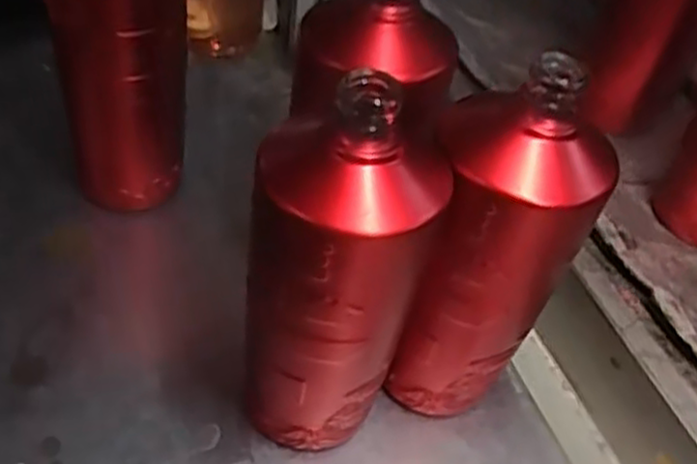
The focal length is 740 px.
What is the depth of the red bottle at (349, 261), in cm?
36.5
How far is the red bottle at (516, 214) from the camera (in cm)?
37.7
